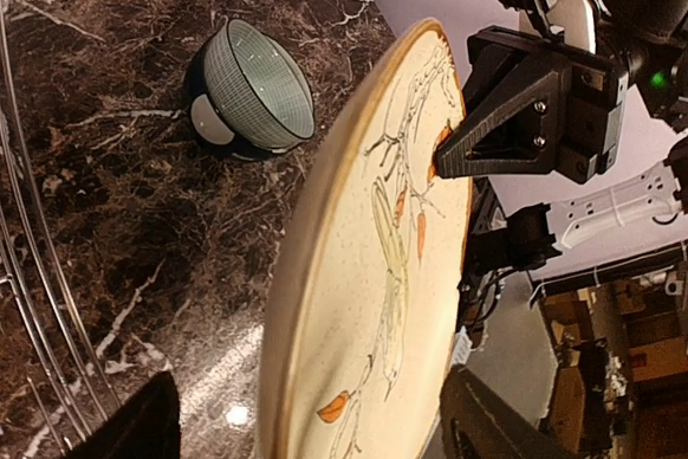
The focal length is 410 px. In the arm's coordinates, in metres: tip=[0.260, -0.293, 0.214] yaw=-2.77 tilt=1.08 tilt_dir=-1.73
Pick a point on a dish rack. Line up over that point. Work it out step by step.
Dish rack: pixel (2, 192)
Going straight down, the gripper lands at: (101, 358)
Error right in the image ≈ -0.084 m
Error up in the image ≈ 0.095 m
Image right, in the arm's axes = (cos(yaw), sin(yaw)) = (cos(-2.77), sin(-2.77)) = (-0.932, -0.363)
Image up, in the arm's axes = (-sin(yaw), cos(yaw)) = (0.363, -0.932)
Move = error right × image right + error up × image up = -0.084 × (-0.932, -0.363) + 0.095 × (0.363, -0.932) = (0.113, -0.058) m
New position = tip + move = (0.260, -0.293) + (0.113, -0.058) = (0.373, -0.351) m
Distance to move = √(0.113² + (-0.058)²) = 0.127 m
Lined up before moving (within 0.02 m)? 0.127 ≥ 0.02, so no
